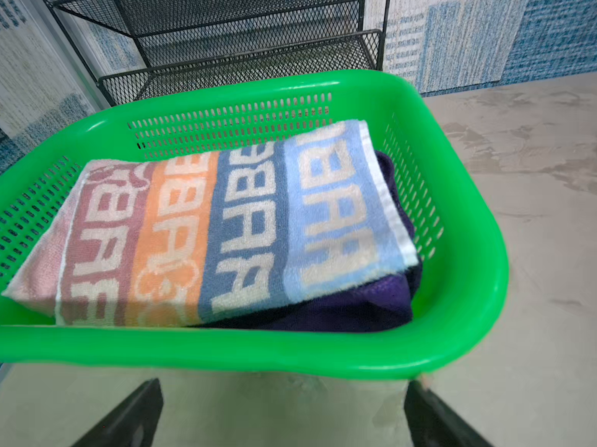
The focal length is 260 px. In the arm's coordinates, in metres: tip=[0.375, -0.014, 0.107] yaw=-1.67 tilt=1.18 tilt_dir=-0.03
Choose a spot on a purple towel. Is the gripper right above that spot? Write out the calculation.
Purple towel: at (372, 307)
Spot straight below the gripper: (281, 370)
Offset right in the image ≈ 0.042 m
Offset up in the image ≈ 0.030 m
Image right, in the arm's axes = (cos(yaw), sin(yaw)) = (cos(-1.67), sin(-1.67)) = (-0.099, -0.995)
Image up, in the arm's axes = (-sin(yaw), cos(yaw)) = (0.995, -0.099)
Move = offset right × image right + offset up × image up = 0.042 × (-0.099, -0.995) + 0.030 × (0.995, -0.099) = (0.026, -0.045) m
Target = tip + move = (0.375, -0.014) + (0.026, -0.045) = (0.401, -0.059) m
Length of the move = √(0.026² + (-0.045)²) = 0.052 m
Lined up (within 0.02 m)? 0.052 ≥ 0.02, so no
